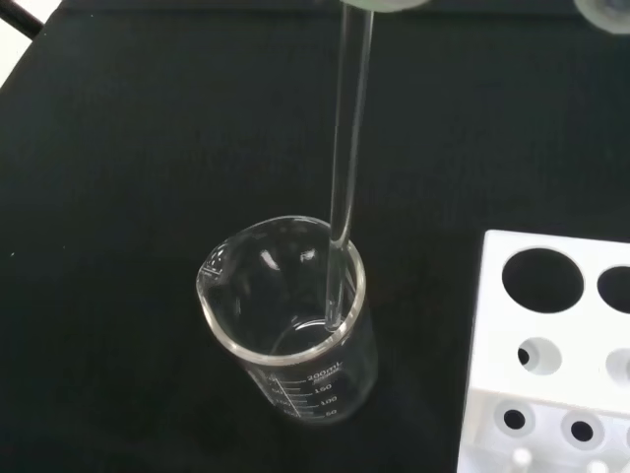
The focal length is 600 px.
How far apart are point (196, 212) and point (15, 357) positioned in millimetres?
138

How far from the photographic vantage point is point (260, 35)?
19.29 inches

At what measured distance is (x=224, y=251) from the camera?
266 millimetres

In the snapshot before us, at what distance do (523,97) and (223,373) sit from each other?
268 millimetres

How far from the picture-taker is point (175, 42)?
502 mm

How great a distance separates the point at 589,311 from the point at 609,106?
0.714 ft

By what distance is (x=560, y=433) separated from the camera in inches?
11.30

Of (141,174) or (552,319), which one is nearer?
(552,319)

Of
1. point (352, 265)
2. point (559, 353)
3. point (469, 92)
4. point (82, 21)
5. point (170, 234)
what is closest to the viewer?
point (559, 353)

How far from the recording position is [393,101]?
0.43 m

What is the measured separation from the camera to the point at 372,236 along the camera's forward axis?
0.37 m

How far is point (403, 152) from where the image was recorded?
40.1 cm

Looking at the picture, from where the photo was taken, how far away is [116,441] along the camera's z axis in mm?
323

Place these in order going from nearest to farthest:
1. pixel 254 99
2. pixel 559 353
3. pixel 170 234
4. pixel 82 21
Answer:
1. pixel 559 353
2. pixel 170 234
3. pixel 254 99
4. pixel 82 21

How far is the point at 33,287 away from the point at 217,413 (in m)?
0.15

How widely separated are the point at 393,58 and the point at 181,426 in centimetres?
29.7

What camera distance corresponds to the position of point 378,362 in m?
0.31

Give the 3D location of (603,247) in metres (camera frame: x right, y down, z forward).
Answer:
(0.116, 0.004, 0.246)

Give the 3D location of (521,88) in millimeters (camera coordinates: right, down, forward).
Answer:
(139, -102, 415)

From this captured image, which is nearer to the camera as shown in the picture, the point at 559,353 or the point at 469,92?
the point at 559,353

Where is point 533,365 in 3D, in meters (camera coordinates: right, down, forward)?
(0.081, 0.048, 0.228)

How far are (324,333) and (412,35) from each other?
0.843ft

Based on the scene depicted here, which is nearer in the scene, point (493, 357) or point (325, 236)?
point (493, 357)
